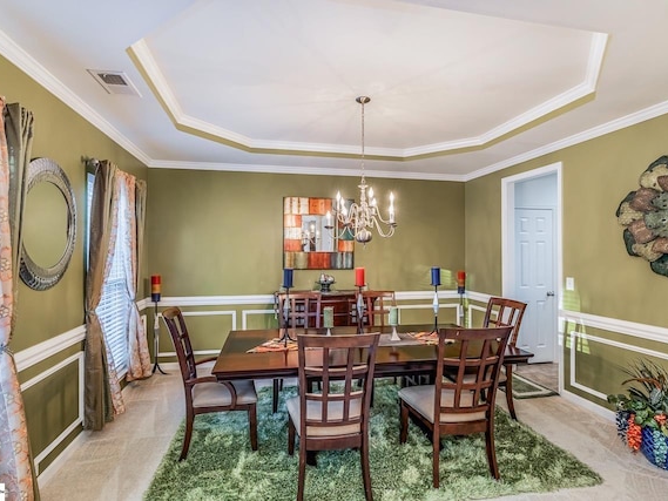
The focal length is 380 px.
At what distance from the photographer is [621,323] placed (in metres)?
3.23

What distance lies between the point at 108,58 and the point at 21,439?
2043 mm

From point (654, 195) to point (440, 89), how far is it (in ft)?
5.81

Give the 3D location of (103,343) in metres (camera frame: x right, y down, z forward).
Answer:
(-1.83, 0.74, 2.99)

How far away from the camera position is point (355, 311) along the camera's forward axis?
168 inches

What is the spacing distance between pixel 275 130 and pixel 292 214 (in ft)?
4.31

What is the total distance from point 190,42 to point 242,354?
2.01 m

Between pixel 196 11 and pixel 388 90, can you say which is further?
pixel 388 90

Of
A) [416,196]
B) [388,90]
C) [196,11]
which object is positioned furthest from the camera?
[416,196]

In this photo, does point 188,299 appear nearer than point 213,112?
No

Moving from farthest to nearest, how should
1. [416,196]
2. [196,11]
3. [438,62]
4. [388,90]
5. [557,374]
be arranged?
[416,196]
[557,374]
[388,90]
[438,62]
[196,11]

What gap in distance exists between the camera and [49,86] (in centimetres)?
235

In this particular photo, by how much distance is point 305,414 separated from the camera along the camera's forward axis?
2142 millimetres

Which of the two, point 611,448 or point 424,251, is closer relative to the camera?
point 611,448

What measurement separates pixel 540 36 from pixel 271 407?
337cm

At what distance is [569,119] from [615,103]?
34 cm

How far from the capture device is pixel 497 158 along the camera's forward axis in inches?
178

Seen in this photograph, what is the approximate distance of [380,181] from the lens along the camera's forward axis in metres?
5.25

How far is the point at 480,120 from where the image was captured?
3.58m

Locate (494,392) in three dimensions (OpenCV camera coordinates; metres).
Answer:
(0.98, 0.87, 2.35)

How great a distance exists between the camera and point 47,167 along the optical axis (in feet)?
7.72

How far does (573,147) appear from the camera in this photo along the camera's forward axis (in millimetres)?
3700

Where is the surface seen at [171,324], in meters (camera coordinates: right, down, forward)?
(-1.06, 0.48, 2.46)
